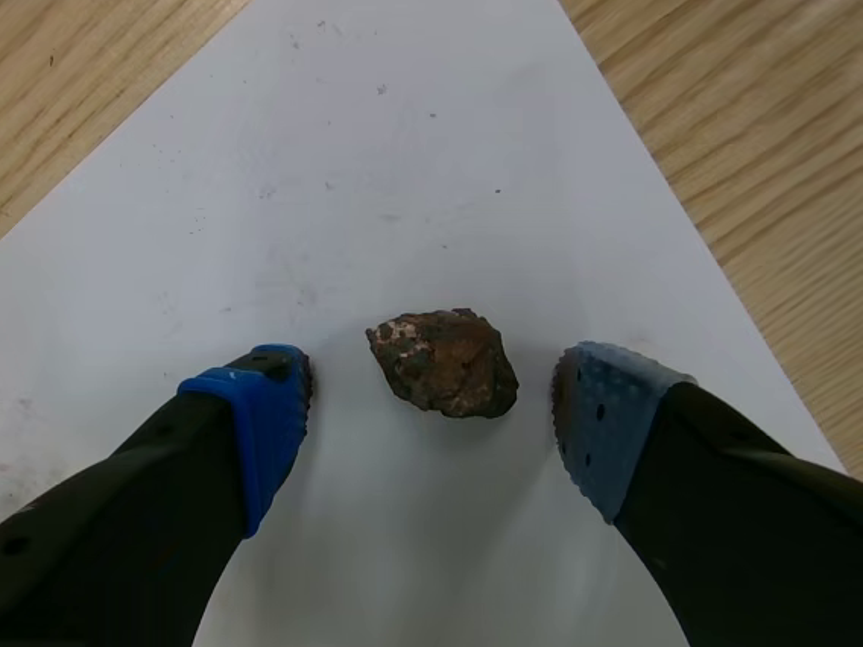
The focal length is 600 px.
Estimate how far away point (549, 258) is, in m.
0.110
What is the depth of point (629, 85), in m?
0.101
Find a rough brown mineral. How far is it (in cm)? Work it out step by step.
Pixel: (444, 363)
Edge pixels: (384, 373), (507, 359)
Size in pixels = √((507 - 384)² + (373 - 359)²) = 124 px
Real size ≈ 2.1 cm
Depth = focal length × real size / size in pixels = 600 × 2.1 / 124 = 10.2 cm
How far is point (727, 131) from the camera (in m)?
0.103
